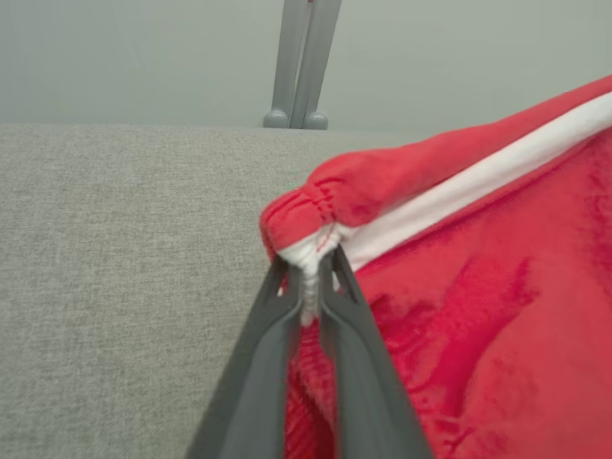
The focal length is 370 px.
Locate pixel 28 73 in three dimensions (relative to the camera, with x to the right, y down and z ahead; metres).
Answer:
(-0.357, -0.201, 0.453)

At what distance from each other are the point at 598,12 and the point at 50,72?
0.832 meters

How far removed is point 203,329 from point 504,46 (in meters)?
0.670

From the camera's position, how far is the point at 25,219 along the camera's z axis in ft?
0.527

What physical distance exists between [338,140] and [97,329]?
8.11 inches

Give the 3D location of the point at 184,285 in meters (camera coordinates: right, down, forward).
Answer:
(-0.050, 0.023, 0.150)

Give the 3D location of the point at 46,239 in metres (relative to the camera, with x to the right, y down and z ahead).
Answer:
(-0.112, 0.004, 0.154)

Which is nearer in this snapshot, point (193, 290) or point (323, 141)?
point (193, 290)

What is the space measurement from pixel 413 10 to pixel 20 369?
59.3 cm

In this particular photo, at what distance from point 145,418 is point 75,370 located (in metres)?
0.030

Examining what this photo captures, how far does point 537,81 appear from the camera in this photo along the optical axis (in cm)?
65.8

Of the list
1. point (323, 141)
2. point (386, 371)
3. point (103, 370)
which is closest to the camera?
point (386, 371)

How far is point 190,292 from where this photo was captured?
0.148 meters

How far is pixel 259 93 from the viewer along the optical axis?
1.811 ft

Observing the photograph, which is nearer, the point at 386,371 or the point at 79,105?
the point at 386,371

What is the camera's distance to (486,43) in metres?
0.581

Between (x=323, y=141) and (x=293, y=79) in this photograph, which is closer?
(x=323, y=141)

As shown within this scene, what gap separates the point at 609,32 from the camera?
2.032ft

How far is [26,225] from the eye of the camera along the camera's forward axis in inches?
6.22

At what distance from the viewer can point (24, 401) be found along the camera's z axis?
108 millimetres

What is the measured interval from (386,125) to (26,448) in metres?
0.637

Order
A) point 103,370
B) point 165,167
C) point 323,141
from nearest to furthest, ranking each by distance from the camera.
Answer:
point 103,370 < point 165,167 < point 323,141

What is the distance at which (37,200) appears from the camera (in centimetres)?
17.2
